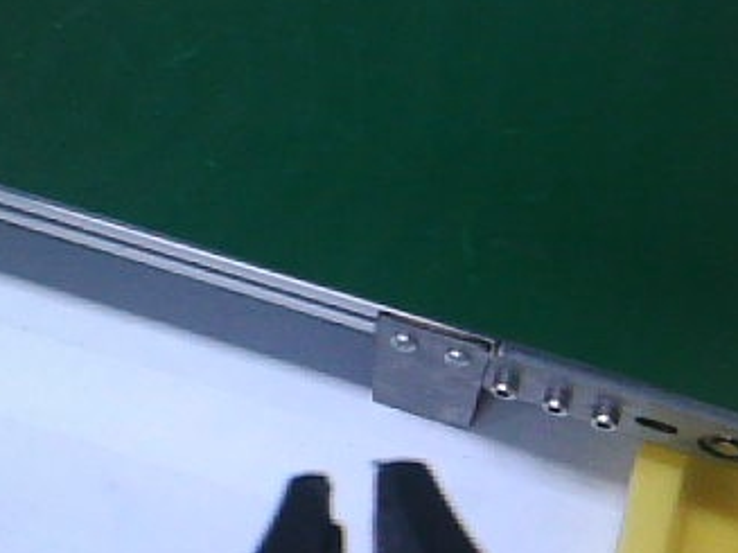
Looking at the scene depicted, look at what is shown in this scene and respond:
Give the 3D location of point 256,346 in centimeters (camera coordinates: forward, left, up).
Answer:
(38.1, 3.9, -2.4)

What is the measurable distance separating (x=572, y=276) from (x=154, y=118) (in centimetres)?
13.3

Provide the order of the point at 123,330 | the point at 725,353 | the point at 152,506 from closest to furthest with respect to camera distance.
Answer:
1. the point at 725,353
2. the point at 152,506
3. the point at 123,330

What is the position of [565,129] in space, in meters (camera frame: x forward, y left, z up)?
(0.337, -0.059, 0.044)

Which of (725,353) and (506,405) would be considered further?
(506,405)

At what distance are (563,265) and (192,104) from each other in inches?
4.77

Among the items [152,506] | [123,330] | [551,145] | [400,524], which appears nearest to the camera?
[400,524]

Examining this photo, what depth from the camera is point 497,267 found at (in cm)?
31.7

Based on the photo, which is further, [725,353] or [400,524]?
[725,353]

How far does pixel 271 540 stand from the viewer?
3.73 inches

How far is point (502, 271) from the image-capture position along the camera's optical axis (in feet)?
1.038

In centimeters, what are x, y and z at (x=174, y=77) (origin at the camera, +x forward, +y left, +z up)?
(34.1, 6.0, 6.1)

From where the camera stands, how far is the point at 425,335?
0.313 meters

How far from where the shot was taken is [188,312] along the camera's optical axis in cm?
38.6

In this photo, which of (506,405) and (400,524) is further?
(506,405)

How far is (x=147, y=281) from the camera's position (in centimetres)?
39.0

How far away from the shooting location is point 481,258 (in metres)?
0.318

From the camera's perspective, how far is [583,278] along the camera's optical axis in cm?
31.6

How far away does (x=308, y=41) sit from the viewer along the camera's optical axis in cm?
34.8

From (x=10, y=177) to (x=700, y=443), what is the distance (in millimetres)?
212

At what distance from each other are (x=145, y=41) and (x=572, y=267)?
149 mm

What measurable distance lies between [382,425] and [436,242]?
0.080 meters

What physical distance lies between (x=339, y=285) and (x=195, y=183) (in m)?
0.054
